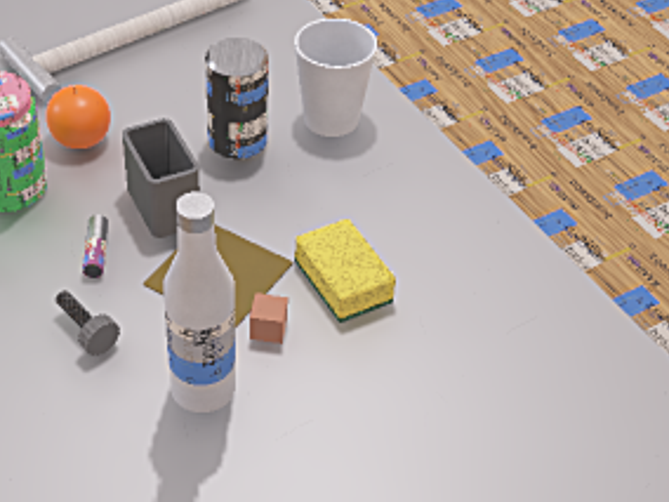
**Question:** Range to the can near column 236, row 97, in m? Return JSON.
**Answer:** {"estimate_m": 1.30}

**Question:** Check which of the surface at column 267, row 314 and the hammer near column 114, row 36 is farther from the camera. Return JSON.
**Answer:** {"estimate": "hammer near column 114, row 36"}

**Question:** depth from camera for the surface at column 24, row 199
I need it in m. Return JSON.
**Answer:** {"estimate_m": 1.28}

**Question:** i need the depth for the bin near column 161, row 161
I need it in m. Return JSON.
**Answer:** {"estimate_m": 1.32}

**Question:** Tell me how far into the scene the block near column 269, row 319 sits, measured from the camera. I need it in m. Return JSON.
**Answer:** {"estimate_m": 1.16}

